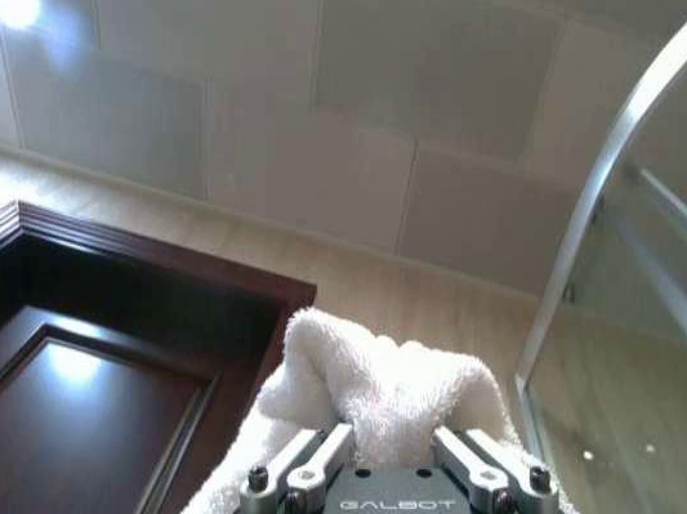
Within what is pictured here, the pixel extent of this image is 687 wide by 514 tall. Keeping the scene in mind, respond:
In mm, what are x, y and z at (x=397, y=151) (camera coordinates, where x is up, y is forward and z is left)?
(215, 1149, -151)

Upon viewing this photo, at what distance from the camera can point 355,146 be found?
116.5cm

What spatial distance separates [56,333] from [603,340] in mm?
1175

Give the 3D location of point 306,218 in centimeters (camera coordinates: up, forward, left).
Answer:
(8.5, 126.2, 10.8)

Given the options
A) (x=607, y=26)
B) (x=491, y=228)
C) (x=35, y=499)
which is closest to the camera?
(x=35, y=499)

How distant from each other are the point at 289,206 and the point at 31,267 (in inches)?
26.00

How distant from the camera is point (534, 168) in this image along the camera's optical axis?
1.10 m

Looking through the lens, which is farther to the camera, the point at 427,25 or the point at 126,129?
the point at 126,129

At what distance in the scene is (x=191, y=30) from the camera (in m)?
1.12

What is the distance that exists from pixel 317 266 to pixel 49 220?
68.3cm

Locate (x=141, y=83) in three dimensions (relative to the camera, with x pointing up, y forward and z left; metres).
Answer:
(0.358, 1.195, 0.556)

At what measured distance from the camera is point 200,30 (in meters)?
1.12

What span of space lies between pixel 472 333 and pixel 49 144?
1.31 metres

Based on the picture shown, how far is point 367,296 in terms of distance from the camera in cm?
112.0

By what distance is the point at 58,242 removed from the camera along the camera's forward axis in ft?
3.44

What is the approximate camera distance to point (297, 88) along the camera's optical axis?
1.13 metres

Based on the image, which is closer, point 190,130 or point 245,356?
point 245,356

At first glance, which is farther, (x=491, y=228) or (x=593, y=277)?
(x=491, y=228)

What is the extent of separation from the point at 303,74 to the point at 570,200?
76.0 cm

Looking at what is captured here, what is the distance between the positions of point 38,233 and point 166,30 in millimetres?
501

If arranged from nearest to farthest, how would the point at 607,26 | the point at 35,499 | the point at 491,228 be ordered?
the point at 35,499 < the point at 607,26 < the point at 491,228

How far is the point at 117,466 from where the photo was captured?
80.0 cm

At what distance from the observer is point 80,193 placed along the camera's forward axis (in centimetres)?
124.3
